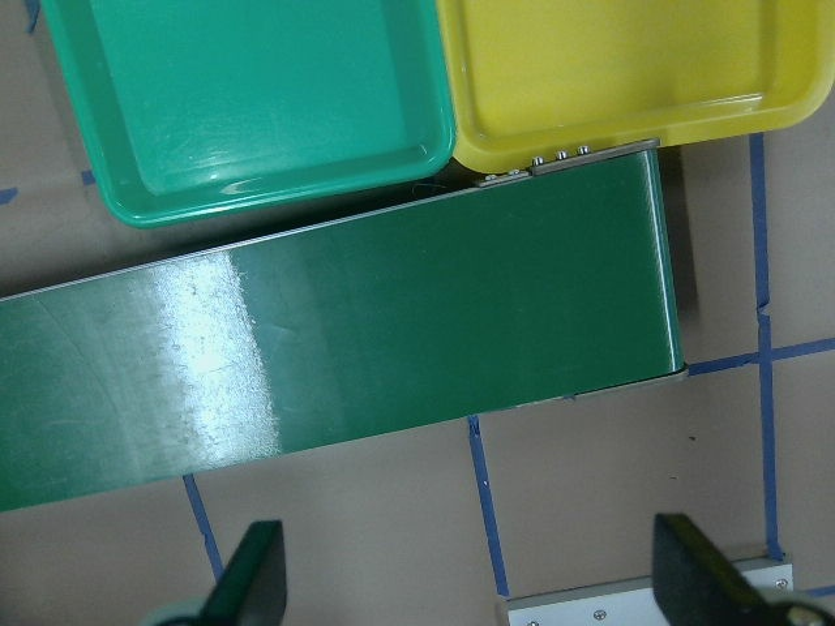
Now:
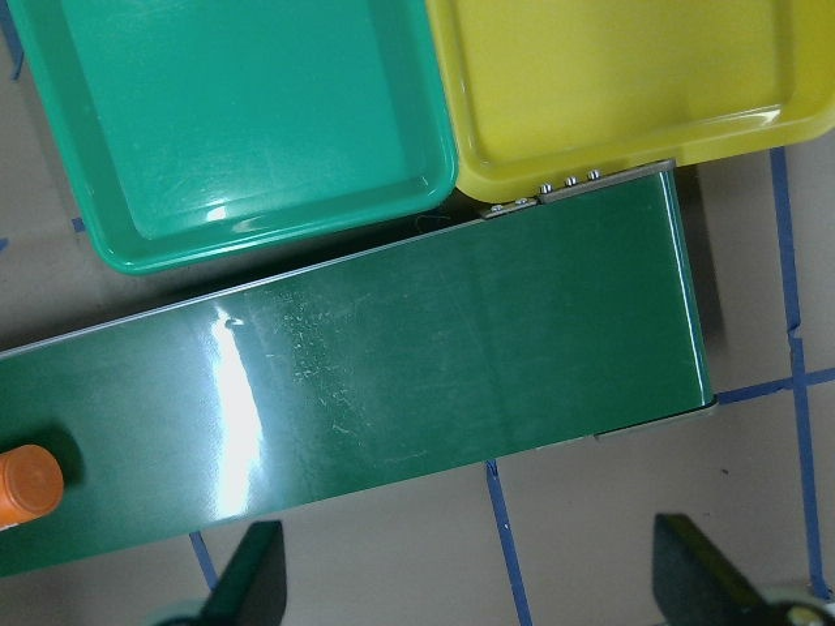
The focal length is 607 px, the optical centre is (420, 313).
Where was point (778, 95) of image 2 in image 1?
[759, 84]
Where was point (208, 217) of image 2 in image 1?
[213, 175]
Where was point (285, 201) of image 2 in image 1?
[288, 163]
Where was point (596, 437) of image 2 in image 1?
[574, 397]
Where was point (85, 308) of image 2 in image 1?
[91, 259]
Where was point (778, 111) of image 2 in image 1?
[758, 99]
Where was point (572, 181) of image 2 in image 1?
[562, 155]
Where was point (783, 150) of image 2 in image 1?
[762, 137]
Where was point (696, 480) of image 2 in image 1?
[664, 445]
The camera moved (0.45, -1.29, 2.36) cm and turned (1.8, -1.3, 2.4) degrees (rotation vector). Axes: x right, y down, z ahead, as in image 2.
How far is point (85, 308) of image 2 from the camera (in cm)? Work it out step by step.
Match in image 1: (91, 259)
Lens distortion: small
Corrected for the turn = (91, 259) rotated by (-1.8, 1.3, -2.4) degrees = (108, 292)
Parallax in x = 108 - 85 = 23 px
Pixels from centre = 108 - 420 = -312 px
Depth = (focal length · move right - pixels from centre · move ahead) / parallax = (607 · 0.45 - (-312) · 2.36) / 23 = (273.15 - (-736.32)) / 23 = 1009.47 / 23 = 43.9 cm
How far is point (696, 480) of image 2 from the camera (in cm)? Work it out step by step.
Match in image 1: (664, 445)
Lens distortion: small
Corrected for the turn = (664, 445) rotated by (-1.8, 1.3, -2.4) degrees = (688, 456)
Parallax in y = 456 - 480 = -24 px
Pixels from centre = 456 - 313 = 143 px
Depth = (focal length · move down - pixels from centre · move ahead) / parallax = (607 · (-1.29) - 143 · 2.36) / (-24) = (-783.03 - 337.48) / (-24) = -1120.51 / (-24) = 46.7 cm
